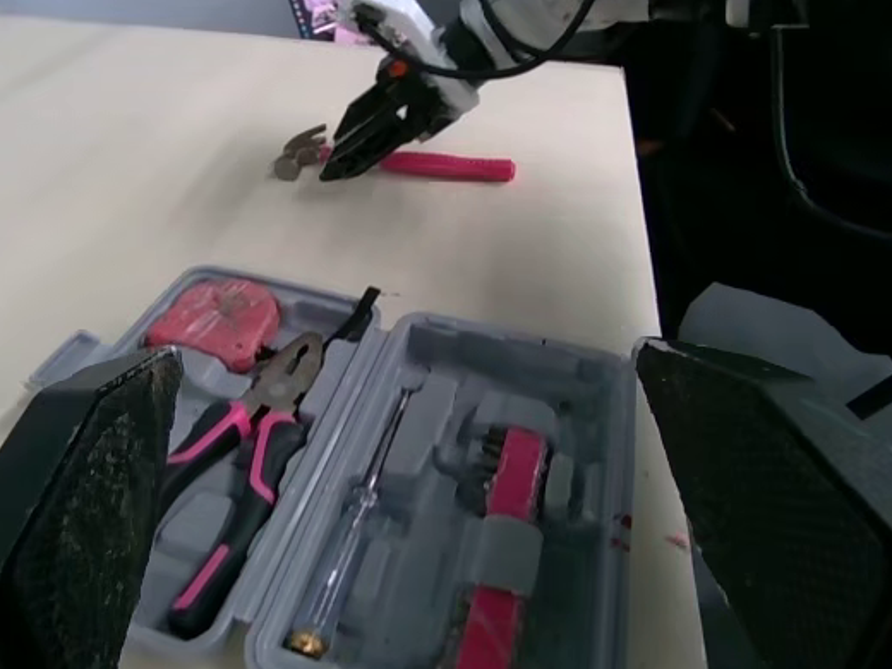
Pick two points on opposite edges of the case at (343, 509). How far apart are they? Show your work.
Real span ≈ 17.3 cm
Opposite edges: (175, 504), (627, 520)
Span in pixels = √((627 - 175)² + (520 - 504)²) = 452 px
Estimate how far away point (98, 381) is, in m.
0.076
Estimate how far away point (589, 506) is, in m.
0.255
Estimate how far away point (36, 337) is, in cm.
35.3
